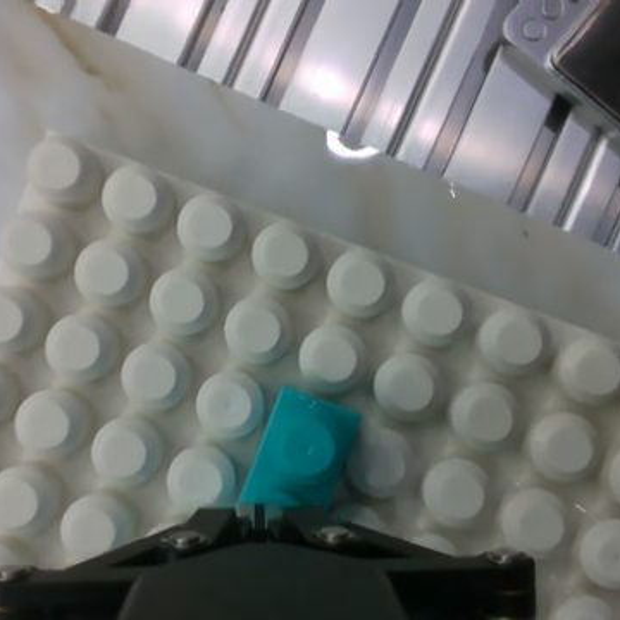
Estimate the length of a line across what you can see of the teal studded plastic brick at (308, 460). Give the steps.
True size ≈ 3.0 cm
Edge pixels: (262, 443), (339, 472)
Apparent size = √((339 - 262)² + (472 - 443)²) = 82 px
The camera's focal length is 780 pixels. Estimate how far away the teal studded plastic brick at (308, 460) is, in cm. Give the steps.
Depth = focal length · true size / apparent size = 780 · 3.0 / 82 = 28.5 cm
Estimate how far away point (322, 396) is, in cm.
31.3
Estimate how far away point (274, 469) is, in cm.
27.9
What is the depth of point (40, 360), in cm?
31.7
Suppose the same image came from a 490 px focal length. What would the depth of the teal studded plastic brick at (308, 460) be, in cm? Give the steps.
Depth = focal length · true size / apparent size = 490 · 3.0 / 82 = 17.9 cm
